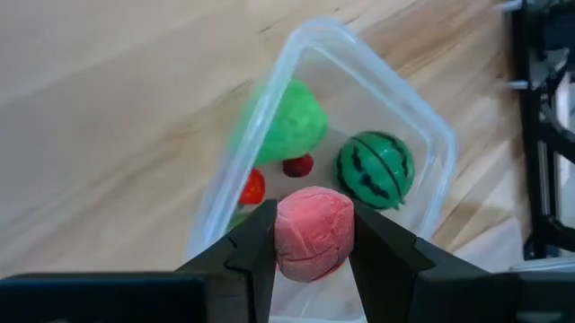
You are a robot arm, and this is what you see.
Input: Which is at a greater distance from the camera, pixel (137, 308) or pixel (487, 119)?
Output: pixel (487, 119)
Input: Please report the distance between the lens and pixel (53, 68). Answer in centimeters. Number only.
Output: 14.1
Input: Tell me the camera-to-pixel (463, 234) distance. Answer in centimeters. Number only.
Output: 39.2
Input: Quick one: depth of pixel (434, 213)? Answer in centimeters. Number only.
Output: 34.4
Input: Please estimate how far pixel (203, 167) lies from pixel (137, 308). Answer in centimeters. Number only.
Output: 15.8
